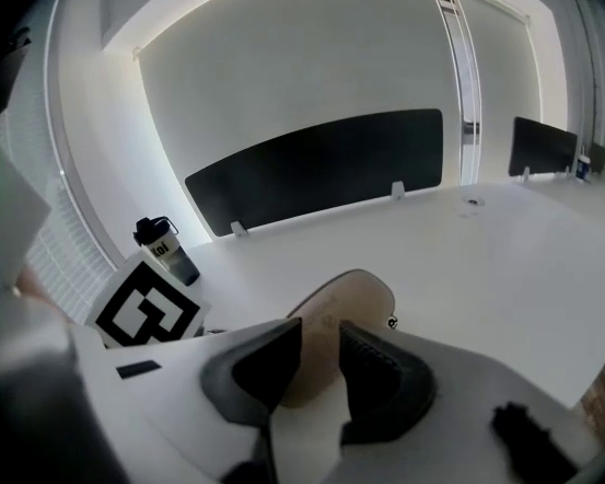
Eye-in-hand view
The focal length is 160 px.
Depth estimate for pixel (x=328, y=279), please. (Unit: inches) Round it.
Around 12 inches.
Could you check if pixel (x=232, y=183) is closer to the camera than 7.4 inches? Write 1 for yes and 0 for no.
0
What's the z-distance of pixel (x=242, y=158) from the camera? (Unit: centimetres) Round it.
Around 42 centimetres.
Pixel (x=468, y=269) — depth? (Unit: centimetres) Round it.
Around 20 centimetres.
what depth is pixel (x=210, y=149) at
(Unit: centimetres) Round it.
Around 56 centimetres.
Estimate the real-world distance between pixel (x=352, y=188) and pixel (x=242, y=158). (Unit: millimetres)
Around 323 millimetres.
